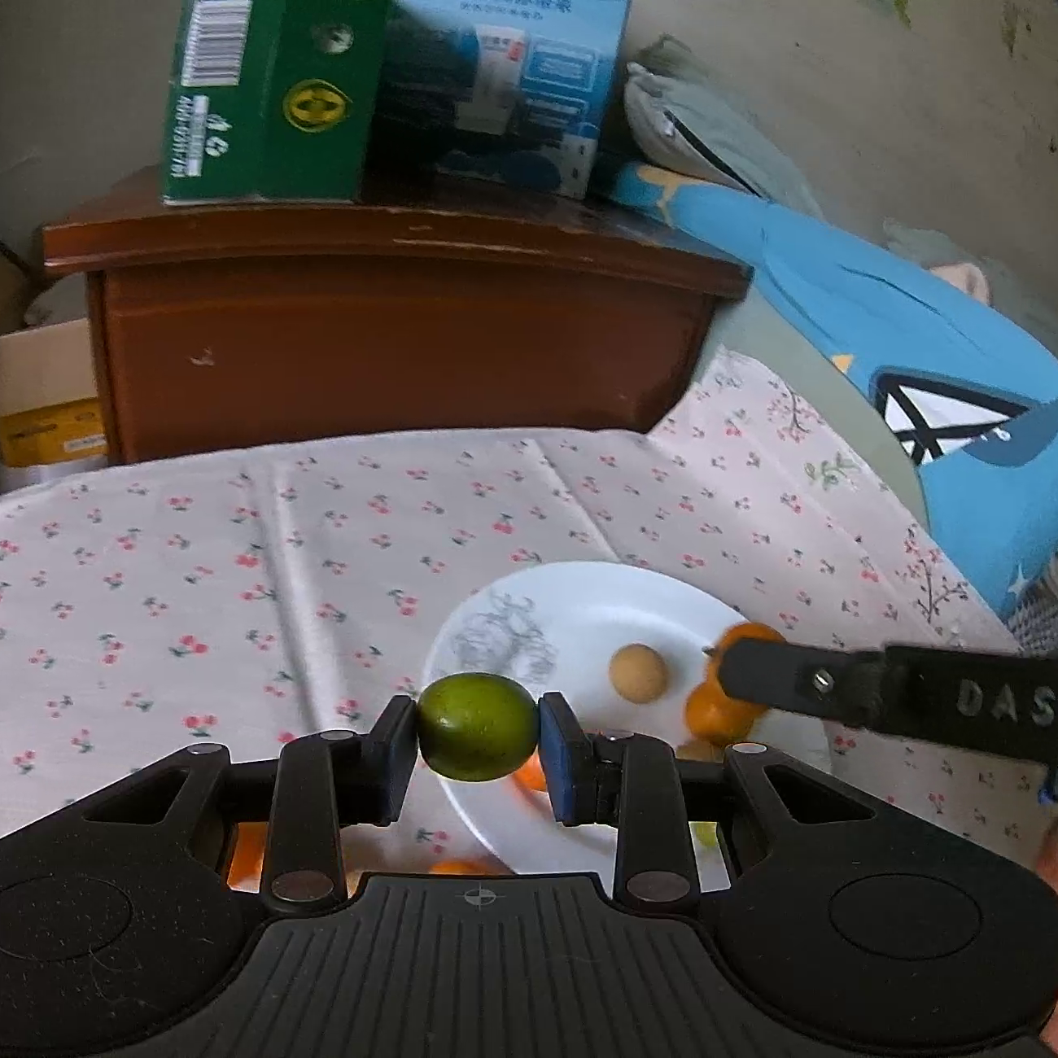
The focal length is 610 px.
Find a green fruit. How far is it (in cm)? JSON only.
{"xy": [478, 727], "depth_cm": 14.4}
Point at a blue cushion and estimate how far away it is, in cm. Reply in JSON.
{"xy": [954, 391], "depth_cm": 27.1}
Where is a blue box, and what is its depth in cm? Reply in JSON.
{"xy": [514, 90], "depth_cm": 44.1}
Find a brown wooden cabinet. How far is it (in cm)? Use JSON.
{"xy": [400, 326], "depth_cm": 36.2}
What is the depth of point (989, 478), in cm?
25.7
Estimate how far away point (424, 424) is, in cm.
42.1
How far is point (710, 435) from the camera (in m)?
0.450
